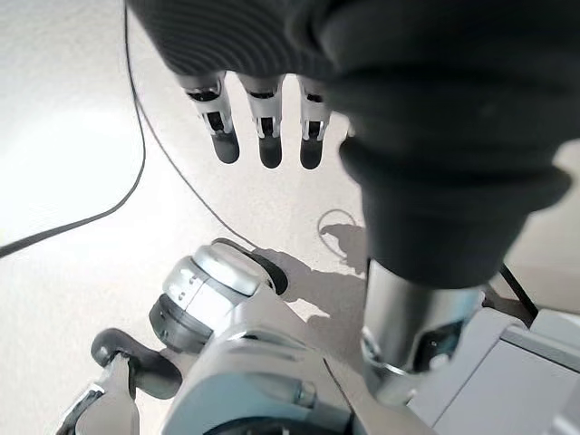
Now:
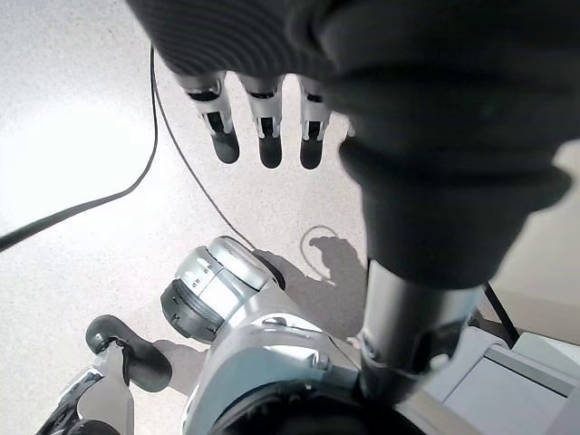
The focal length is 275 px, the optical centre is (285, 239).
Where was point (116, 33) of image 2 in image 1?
[87, 40]
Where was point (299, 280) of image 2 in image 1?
[303, 275]
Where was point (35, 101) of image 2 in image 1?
[16, 121]
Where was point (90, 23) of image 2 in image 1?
[60, 33]
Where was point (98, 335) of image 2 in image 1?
[103, 349]
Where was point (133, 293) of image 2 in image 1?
[135, 304]
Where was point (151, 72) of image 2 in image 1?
[128, 78]
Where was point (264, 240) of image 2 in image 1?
[261, 238]
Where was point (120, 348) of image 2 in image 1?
[126, 360]
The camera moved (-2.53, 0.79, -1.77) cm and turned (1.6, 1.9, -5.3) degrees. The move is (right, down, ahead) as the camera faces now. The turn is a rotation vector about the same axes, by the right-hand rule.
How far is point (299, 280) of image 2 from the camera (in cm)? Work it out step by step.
Match in image 1: (303, 275)
Lens distortion: small
Without the rotation = (303, 275) rotated by (-1.6, -1.9, 5.3) degrees = (290, 284)
Parallax in x = 290 - 299 = -9 px, too small to triangulate
Depth by eye ≈ 69.6 cm
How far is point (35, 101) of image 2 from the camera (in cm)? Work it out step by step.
Match in image 1: (16, 121)
Lens distortion: small
Without the rotation = (16, 121) rotated by (-1.6, -1.9, 5.3) degrees = (13, 101)
Parallax in x = 13 - 35 = -22 px
Pixels from centre = 13 - 285 = -272 px
Depth = (focal length × move right - pixels from centre × move ahead) / parallax = (275 × (-2.53) - (-272) × (-1.77)) / (-22) = (-695.75 - 481.44) / (-22) = -1177.19 / (-22) = 53.5 cm
